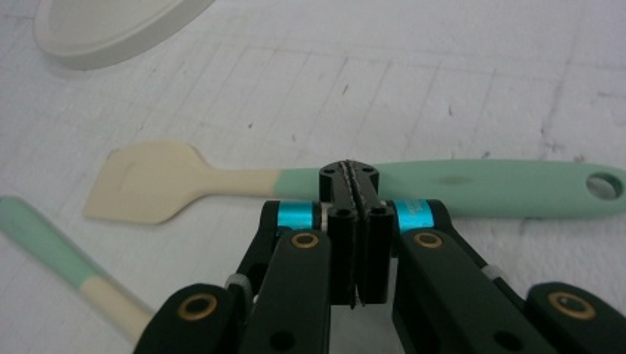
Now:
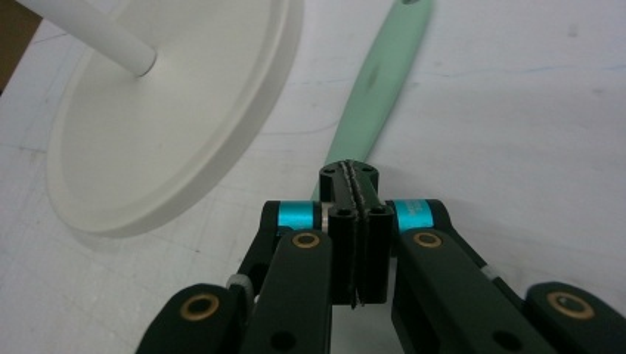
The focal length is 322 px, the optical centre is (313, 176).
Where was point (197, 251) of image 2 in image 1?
[153, 70]
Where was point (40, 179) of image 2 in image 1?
[23, 37]
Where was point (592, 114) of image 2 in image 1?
out of view
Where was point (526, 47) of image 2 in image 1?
out of view
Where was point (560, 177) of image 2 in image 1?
[381, 13]
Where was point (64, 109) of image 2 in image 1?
out of view
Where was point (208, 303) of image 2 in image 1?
on the gripper
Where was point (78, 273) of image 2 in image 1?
[51, 95]
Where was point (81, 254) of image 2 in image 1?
[56, 83]
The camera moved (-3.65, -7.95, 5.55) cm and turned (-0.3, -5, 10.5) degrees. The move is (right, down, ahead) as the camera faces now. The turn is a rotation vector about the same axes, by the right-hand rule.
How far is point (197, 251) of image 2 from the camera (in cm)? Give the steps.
In image 1: (153, 70)
Lens distortion: small
Without the rotation = (153, 70) rotated by (0.3, 5, -10.5) degrees = (170, 100)
Disparity in y = 100 - 251 = -151 px
Pixels from centre = 100 - 176 = -76 px
Depth = (focal length * move down - pixels from centre * move ahead) / disparity = (322 * (-7.95) - (-76) * 5.55) / (-151) = (-2559.9 - (-421.8)) / (-151) = -2138.1 / (-151) = 14.2 cm
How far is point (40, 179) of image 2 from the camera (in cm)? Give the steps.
In image 1: (23, 37)
Lens distortion: small
Without the rotation = (23, 37) rotated by (0.3, 5, -10.5) degrees = (51, 94)
Disparity in y = 94 - 179 = -85 px
Pixels from centre = 94 - 176 = -82 px
Depth = (focal length * move down - pixels from centre * move ahead) / disparity = (322 * (-7.95) - (-82) * 5.55) / (-85) = (-2559.9 - (-455.1)) / (-85) = -2104.8 / (-85) = 24.8 cm
